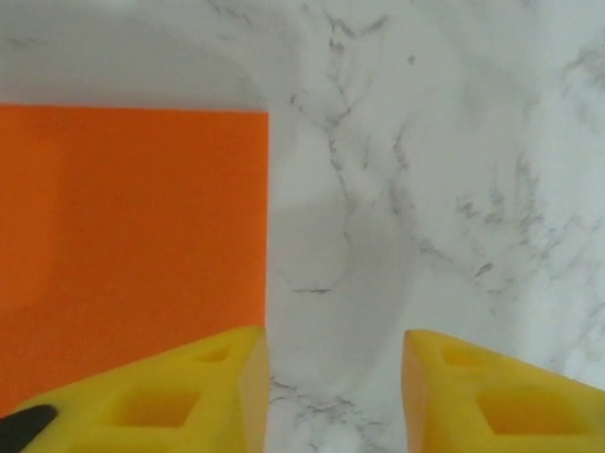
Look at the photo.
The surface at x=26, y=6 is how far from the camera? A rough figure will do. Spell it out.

Four inches.

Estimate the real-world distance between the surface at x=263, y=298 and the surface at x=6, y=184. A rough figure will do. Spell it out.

Three inches.

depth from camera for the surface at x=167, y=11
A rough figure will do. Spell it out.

Five inches.

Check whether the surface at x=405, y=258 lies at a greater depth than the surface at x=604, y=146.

No.

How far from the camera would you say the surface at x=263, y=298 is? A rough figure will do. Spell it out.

Seven inches.

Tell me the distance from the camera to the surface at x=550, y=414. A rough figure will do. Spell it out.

Three inches.

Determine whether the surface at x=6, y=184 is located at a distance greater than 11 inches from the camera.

No.

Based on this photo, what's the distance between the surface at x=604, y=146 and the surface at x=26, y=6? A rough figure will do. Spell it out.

Fourteen inches.

